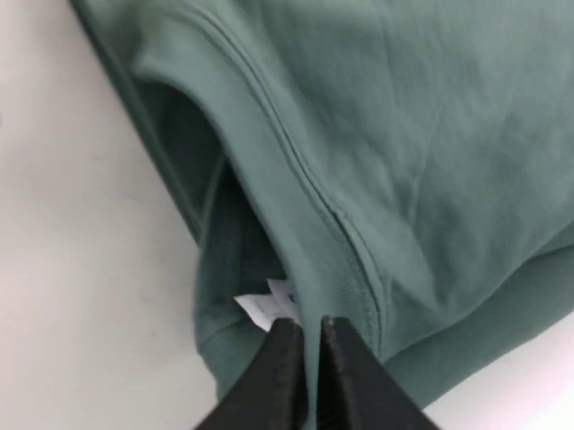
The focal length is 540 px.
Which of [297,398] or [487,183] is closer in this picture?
[297,398]

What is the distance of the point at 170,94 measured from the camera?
18.0cm

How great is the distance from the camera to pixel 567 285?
207 millimetres

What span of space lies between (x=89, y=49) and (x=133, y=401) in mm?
123

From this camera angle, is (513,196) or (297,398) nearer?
(297,398)

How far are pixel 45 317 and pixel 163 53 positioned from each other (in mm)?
96

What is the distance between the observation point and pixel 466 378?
0.671 ft

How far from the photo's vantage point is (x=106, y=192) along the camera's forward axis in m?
0.190

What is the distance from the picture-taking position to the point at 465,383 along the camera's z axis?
0.700 feet

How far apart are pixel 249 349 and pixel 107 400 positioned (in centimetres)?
5.3

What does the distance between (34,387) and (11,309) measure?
2.7cm

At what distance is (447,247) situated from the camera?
0.181m

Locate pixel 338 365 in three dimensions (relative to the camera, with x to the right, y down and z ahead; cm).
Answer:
(0.9, 2.6, 9.2)

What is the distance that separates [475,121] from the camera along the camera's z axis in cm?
18.6

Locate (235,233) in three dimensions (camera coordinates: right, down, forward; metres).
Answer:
(-0.017, 0.006, 0.179)

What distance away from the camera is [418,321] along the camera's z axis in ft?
0.586

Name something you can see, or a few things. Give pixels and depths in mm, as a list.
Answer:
- white label (266,307): 180 mm
